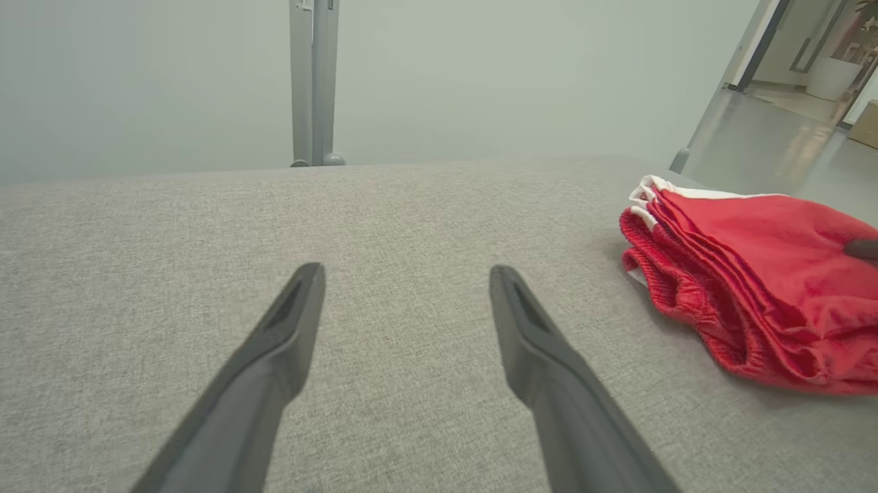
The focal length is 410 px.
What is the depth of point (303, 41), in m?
0.609
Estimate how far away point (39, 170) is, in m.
0.559
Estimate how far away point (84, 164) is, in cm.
57.9
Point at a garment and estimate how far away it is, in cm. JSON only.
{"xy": [774, 289], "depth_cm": 22.3}
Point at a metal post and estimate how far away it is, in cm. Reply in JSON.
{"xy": [321, 67], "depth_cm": 64.5}
